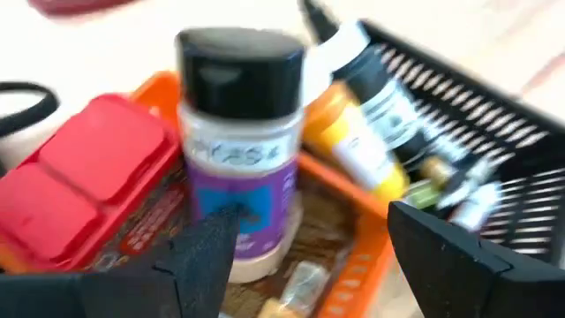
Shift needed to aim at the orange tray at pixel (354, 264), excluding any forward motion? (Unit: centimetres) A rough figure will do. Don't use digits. Two centimetres to the right, then three centimetres down.
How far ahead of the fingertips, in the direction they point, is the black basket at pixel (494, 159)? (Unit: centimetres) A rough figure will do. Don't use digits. Six centimetres.
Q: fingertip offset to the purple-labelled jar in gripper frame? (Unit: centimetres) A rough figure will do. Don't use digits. Two centimetres to the left, then three centimetres up, then one centimetre back.
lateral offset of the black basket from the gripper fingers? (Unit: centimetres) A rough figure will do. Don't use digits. Twelve centimetres to the right.
